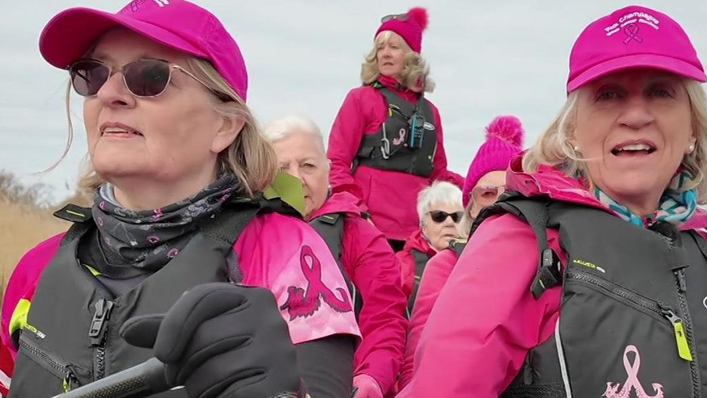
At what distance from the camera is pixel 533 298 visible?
177 cm

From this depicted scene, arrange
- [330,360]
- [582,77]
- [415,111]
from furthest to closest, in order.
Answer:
1. [415,111]
2. [582,77]
3. [330,360]

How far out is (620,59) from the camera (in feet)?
6.28

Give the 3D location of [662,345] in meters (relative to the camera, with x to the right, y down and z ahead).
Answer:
(0.70, 0.33, 1.74)

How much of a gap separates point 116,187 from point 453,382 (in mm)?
923

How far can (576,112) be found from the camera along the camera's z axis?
2.08 meters

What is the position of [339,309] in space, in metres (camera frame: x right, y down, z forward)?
(-0.03, 0.24, 1.68)

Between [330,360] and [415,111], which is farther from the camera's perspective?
[415,111]

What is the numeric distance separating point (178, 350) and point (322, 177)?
2.55 meters

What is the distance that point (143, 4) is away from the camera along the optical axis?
5.82 feet

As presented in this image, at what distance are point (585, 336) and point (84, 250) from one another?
3.83 feet

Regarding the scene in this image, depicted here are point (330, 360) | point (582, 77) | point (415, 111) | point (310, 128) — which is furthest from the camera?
point (415, 111)

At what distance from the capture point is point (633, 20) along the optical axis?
1.98 metres

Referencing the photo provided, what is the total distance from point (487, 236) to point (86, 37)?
1.02 meters

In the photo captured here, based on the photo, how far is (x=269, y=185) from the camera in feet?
6.30

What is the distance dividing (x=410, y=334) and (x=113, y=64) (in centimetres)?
164

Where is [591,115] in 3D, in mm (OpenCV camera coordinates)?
(625, -220, 2041)

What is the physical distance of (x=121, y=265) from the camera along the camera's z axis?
178cm

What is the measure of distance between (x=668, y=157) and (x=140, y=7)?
1350 mm

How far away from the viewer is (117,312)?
1.65 m

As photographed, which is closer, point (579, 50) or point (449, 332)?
point (449, 332)

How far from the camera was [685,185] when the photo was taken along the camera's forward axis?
2.15m

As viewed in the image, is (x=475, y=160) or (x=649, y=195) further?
(x=475, y=160)
